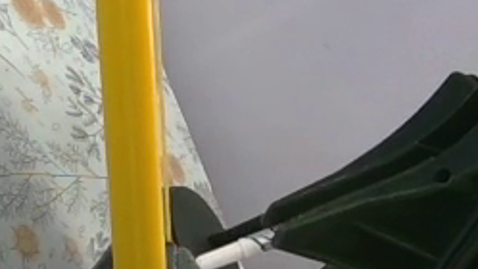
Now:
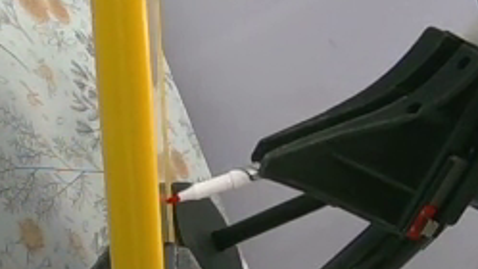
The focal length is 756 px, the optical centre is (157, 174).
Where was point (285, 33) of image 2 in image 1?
[280, 37]
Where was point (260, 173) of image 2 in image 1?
moved
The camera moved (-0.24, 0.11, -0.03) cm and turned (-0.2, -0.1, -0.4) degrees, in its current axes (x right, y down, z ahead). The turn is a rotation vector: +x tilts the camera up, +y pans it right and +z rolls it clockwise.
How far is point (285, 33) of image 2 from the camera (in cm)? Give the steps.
Match in image 1: (280, 37)
Lens distortion: small
With the camera's turn undone = (280, 37) rotated by (0.2, 0.1, 0.4) degrees = (282, 35)
Shift in x = 282 - 285 = -3 px, too small to triangulate
Depth ≈ 77.2 cm
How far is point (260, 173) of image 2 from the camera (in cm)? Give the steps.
Match in image 1: it moved, so can't triangulate
Depth ≈ 39.1 cm
